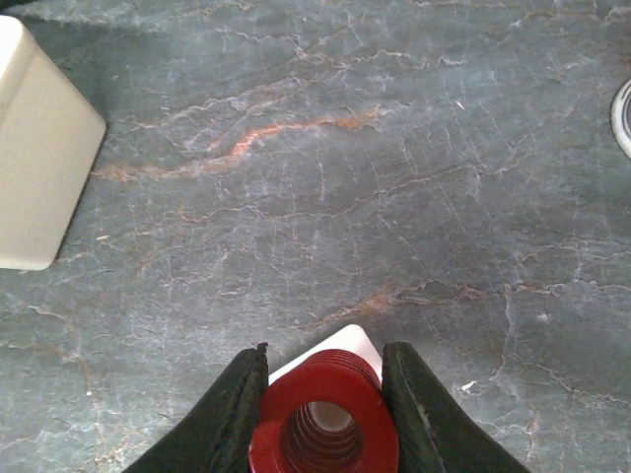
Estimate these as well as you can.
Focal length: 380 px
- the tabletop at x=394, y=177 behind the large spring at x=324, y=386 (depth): 0.115 m
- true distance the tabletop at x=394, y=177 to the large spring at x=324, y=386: 0.137 m
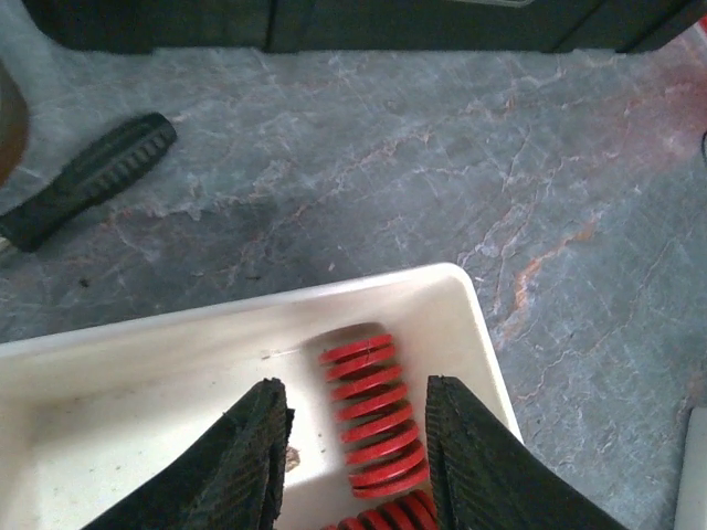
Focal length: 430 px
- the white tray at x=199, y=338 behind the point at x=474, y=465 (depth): 0.058 m
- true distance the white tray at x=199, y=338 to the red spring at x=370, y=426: 0.067 m
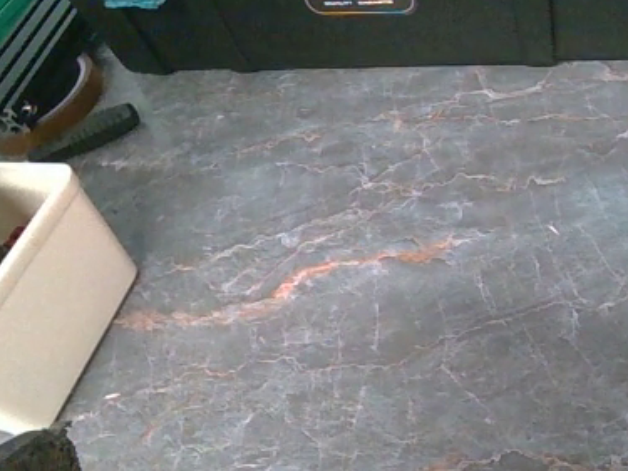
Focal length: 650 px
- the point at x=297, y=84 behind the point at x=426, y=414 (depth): 0.149 m
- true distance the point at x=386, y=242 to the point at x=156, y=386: 0.120 m
